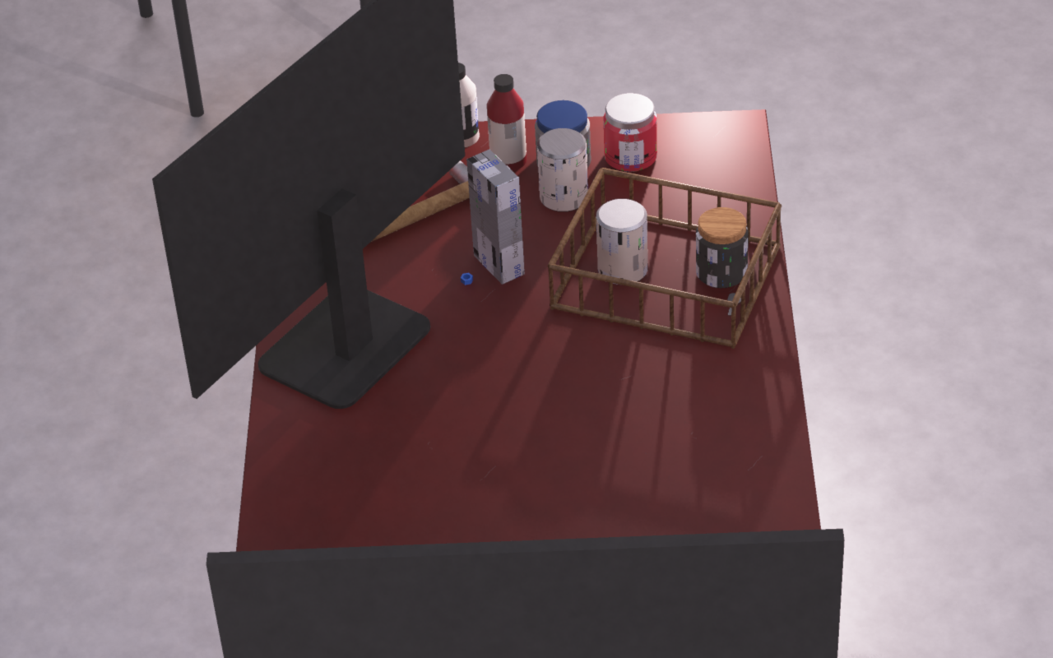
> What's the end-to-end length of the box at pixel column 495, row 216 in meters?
~0.20 m.
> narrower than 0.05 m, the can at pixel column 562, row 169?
Nope.
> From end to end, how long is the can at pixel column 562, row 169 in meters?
~0.13 m.
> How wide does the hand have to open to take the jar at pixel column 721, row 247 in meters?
~0.07 m.
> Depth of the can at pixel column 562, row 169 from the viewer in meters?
~3.82 m.
